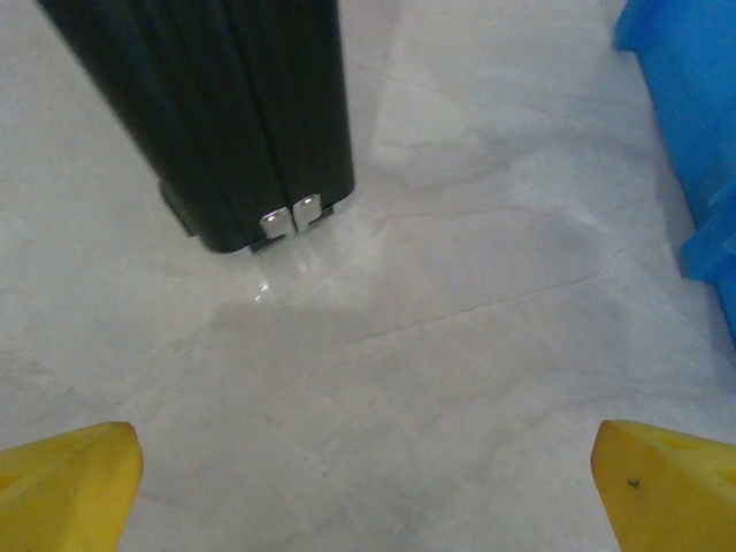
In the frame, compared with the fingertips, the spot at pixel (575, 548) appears lower.
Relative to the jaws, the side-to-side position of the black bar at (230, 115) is 1.4 inches left.
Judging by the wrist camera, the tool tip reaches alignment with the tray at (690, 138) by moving up.
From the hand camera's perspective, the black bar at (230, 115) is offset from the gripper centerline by 2.3 inches up.
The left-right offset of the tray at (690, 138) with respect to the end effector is 5.2 inches right.
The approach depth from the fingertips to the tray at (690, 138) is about 4.7 inches.
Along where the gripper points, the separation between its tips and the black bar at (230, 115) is 2.3 inches.
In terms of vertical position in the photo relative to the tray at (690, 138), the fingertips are further down.
